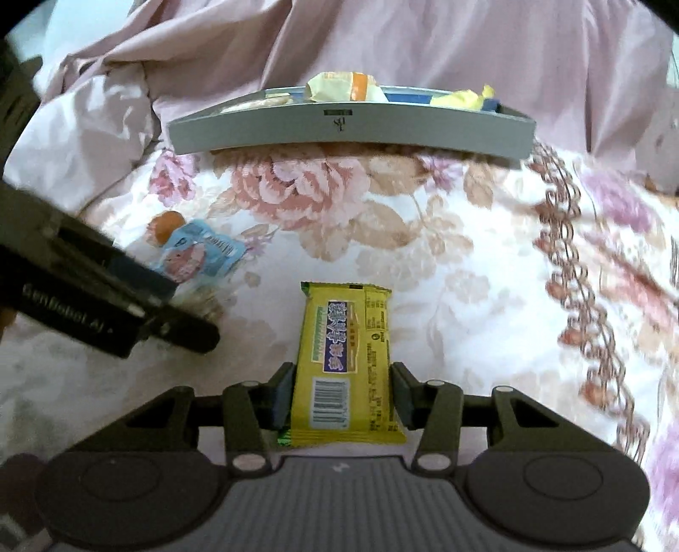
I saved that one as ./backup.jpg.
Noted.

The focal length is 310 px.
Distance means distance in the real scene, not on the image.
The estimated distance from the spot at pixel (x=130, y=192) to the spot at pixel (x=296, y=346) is 38 cm.
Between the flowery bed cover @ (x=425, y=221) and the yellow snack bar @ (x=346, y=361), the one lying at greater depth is the flowery bed cover.
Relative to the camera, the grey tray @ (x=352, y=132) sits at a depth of 24 cm.
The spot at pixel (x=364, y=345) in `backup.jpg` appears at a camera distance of 15 cm.
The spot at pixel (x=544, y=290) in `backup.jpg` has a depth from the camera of 21 cm.
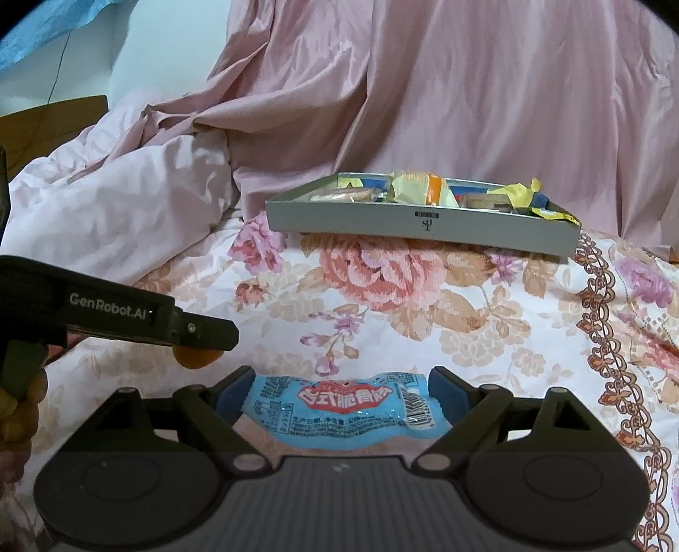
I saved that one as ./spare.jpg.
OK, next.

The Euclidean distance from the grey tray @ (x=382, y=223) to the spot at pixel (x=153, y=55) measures 116 cm.
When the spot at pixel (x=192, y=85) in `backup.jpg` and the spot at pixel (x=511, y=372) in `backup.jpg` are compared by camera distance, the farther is the spot at pixel (x=192, y=85) in `backup.jpg`.
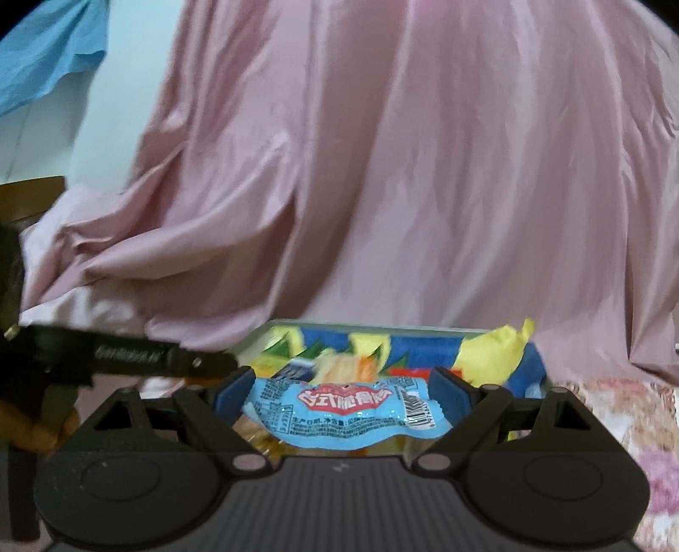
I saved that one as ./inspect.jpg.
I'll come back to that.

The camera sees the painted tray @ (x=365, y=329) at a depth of 43 cm.
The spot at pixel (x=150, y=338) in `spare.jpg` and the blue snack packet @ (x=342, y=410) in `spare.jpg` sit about 9 cm from each other.
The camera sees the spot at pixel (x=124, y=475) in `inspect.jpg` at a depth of 4 cm.
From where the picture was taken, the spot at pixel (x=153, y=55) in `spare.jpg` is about 73 cm away.
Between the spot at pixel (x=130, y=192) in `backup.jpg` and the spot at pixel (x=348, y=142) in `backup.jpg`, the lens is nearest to the spot at pixel (x=348, y=142) in `backup.jpg`.
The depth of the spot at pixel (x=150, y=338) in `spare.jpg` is 13 cm.
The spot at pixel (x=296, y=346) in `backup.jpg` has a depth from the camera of 19 cm.
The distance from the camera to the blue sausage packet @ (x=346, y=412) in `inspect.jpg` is 12 cm.
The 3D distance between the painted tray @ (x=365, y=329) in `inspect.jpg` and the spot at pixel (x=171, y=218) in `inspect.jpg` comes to 37 cm.
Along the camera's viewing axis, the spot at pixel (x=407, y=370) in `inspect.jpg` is 37 cm out.
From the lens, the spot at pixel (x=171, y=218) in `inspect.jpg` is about 47 cm away.
